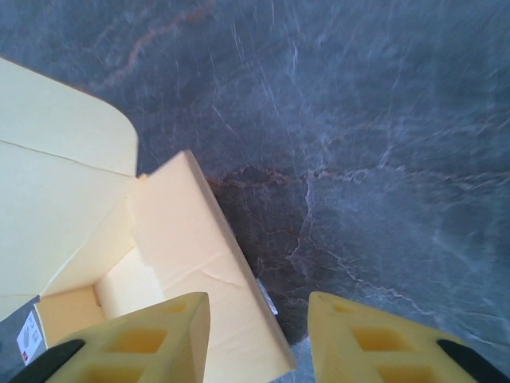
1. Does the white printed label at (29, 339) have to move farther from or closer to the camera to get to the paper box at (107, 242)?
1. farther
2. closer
2
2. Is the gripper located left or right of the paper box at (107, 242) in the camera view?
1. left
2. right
2
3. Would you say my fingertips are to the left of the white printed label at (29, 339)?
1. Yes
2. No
2
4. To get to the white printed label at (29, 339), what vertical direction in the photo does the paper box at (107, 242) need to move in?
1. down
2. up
1
